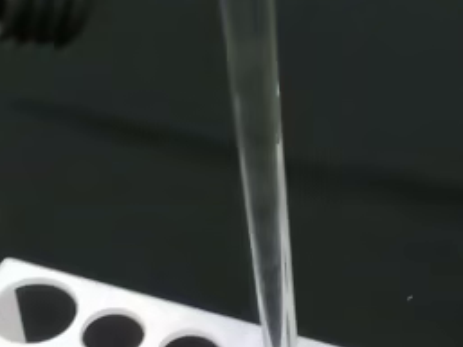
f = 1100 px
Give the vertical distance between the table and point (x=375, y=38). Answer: 0 centimeters.
